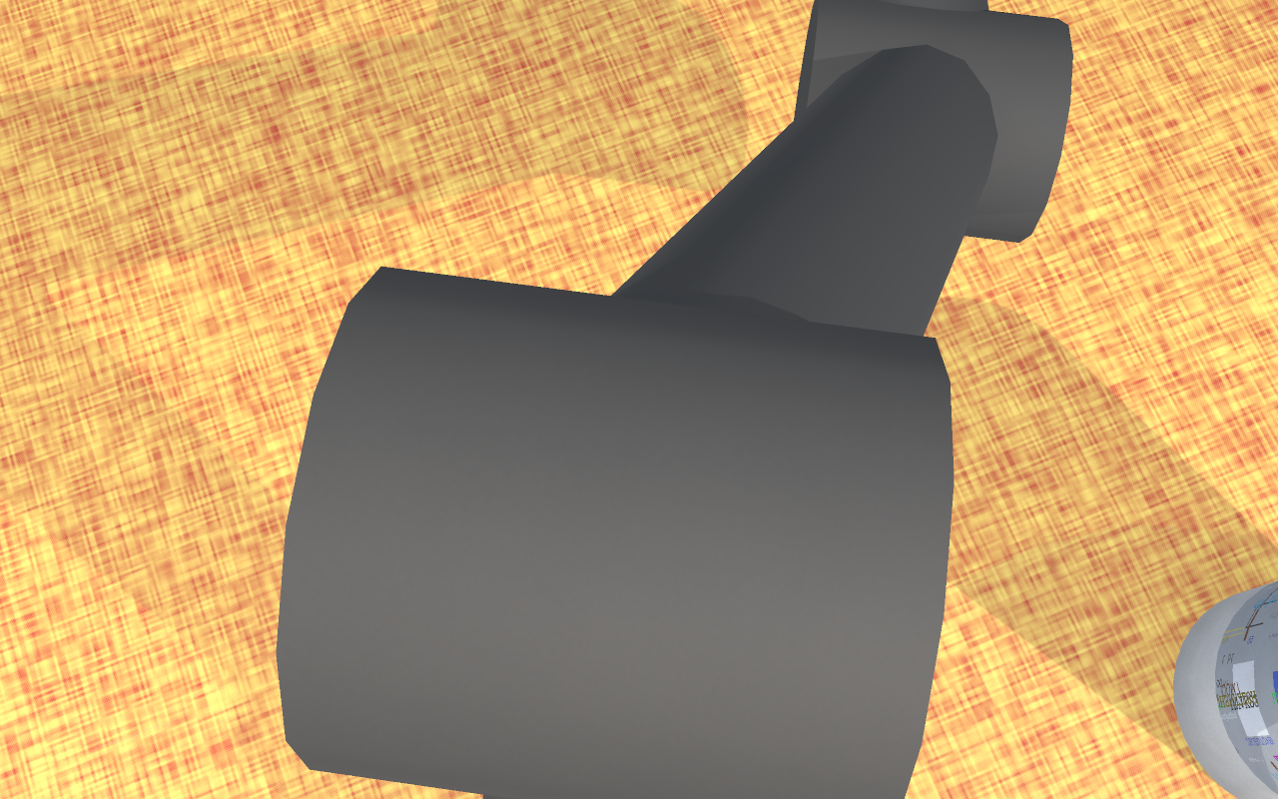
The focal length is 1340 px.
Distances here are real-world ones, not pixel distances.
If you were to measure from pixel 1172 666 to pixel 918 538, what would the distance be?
1.408ft

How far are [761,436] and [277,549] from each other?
424 mm

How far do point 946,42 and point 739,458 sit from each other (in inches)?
10.62

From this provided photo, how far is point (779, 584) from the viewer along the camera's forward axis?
0.487 feet

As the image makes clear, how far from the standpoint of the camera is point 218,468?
1.808 feet

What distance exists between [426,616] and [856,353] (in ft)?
0.20

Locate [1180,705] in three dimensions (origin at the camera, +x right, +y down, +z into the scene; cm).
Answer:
(21.0, 11.9, 51.9)

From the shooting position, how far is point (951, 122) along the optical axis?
33.3 cm

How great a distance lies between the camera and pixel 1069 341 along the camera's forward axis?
566mm

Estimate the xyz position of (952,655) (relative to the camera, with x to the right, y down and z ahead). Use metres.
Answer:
(0.124, 0.102, 0.530)

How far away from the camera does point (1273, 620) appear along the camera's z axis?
45.4 cm

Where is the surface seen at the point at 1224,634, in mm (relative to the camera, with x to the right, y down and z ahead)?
(215, 86, 492)

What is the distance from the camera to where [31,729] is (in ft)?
1.71

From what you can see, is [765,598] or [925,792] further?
[925,792]

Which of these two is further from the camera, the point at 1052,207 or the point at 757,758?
the point at 1052,207

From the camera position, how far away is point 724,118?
1.953 feet

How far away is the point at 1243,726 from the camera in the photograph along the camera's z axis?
46.9cm

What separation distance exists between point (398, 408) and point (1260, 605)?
1.356 feet

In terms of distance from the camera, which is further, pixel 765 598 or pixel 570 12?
pixel 570 12

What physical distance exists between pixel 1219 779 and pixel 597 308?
0.44 metres

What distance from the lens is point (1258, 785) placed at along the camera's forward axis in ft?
1.59

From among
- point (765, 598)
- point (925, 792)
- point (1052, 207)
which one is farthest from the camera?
point (1052, 207)

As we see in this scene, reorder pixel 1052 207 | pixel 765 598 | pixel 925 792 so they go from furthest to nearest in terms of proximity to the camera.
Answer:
pixel 1052 207, pixel 925 792, pixel 765 598
